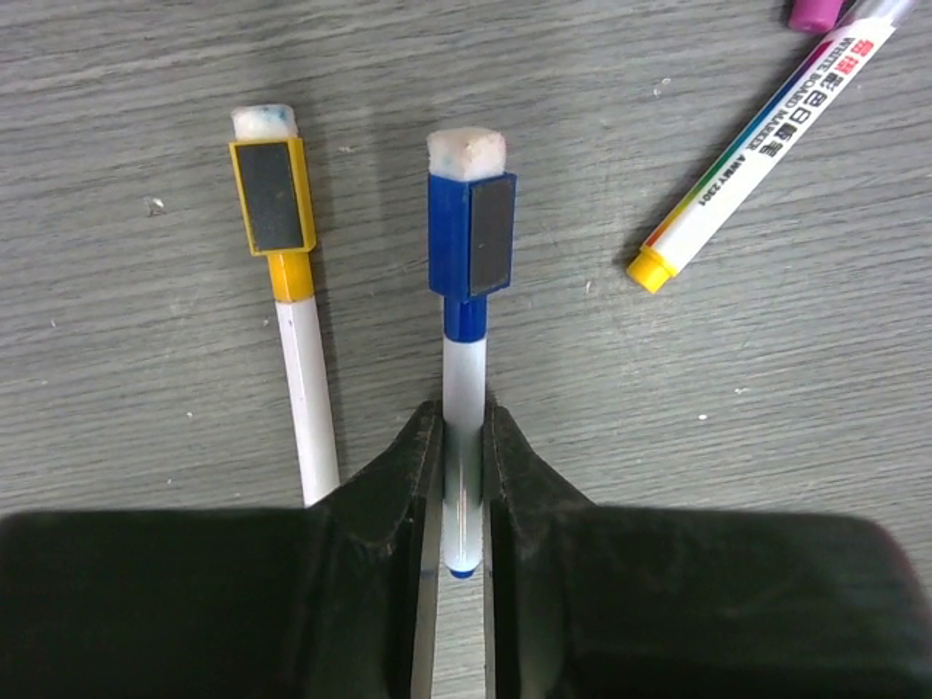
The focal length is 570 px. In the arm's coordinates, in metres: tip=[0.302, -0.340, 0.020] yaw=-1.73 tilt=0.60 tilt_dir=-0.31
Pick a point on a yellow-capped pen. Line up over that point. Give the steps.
Yellow-capped pen: at (267, 152)
Spot straight below the gripper: (457, 416)
Error right in the image ≈ -0.040 m
Error up in the image ≈ 0.065 m
Image right, in the arm's axes = (cos(yaw), sin(yaw)) = (cos(-1.73), sin(-1.73)) = (-0.159, -0.987)
Image up, in the arm's axes = (-sin(yaw), cos(yaw)) = (0.987, -0.159)
Move = error right * image right + error up * image up = -0.040 * (-0.159, -0.987) + 0.065 * (0.987, -0.159) = (0.071, 0.029) m
Target = tip + move = (0.302, -0.340) + (0.071, 0.029) = (0.373, -0.311) m
Distance to move = sqrt(0.071^2 + 0.029^2) = 0.077 m
Already lined up (within 0.02 m)? 0.077 >= 0.02, so no
